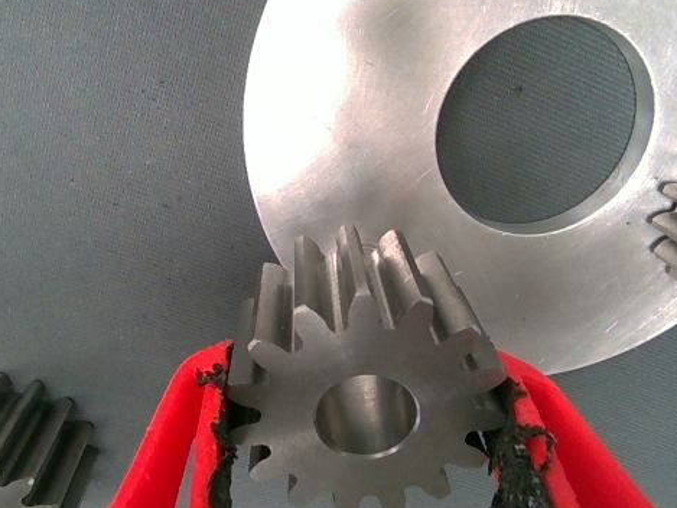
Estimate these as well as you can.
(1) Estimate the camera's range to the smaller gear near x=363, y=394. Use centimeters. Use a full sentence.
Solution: From where the picture was taken, the smaller gear near x=363, y=394 is about 9.4 centimeters away.
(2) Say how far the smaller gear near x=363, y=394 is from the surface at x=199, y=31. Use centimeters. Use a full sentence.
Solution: A straight line from the smaller gear near x=363, y=394 to the surface at x=199, y=31 would be 8.6 centimeters long.
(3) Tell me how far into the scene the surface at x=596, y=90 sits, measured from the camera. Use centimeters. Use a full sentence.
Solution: The distance from the camera to the surface at x=596, y=90 is 13.6 centimeters.
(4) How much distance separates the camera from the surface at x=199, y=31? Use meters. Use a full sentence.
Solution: Along the camera's viewing axis, the surface at x=199, y=31 is 0.122 meters out.
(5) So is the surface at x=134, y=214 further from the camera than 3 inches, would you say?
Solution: yes
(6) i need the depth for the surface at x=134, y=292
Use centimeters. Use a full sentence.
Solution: From where the picture was taken, the surface at x=134, y=292 is about 14.7 centimeters away.
